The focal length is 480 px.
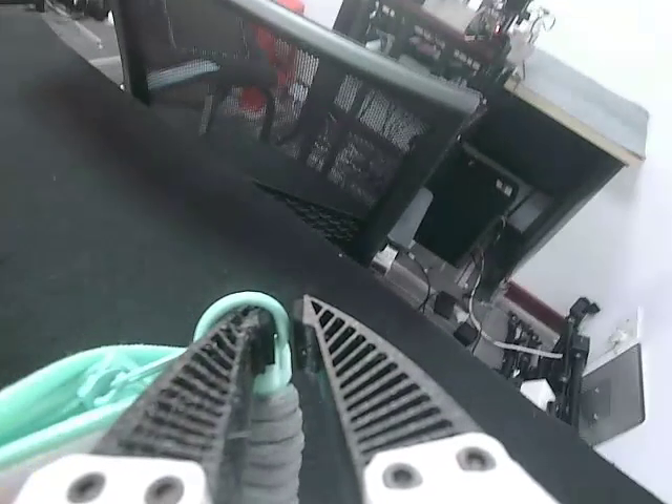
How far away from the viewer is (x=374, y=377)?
10.5cm

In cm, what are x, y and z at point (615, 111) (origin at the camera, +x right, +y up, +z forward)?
(90.4, 42.4, 151.2)

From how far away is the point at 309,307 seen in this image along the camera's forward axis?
0.438ft

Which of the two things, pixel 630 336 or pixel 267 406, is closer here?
pixel 267 406

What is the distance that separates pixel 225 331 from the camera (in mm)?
119

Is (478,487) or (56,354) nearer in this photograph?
(478,487)

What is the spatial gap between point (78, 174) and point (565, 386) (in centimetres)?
144.4

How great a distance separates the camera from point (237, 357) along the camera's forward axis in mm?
109

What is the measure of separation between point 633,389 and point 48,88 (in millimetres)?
1346

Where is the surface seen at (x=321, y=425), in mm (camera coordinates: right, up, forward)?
(-6, -132, 349)

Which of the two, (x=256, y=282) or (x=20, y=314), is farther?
(x=256, y=282)

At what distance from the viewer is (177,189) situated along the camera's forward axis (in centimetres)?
49.6

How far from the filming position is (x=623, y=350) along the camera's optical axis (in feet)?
4.474

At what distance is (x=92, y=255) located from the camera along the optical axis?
1.314ft

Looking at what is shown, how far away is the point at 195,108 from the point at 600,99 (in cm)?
138.6

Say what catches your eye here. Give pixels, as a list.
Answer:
- grey pull cord (275, 437)

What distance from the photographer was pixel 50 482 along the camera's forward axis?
71mm

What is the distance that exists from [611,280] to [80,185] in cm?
173.0
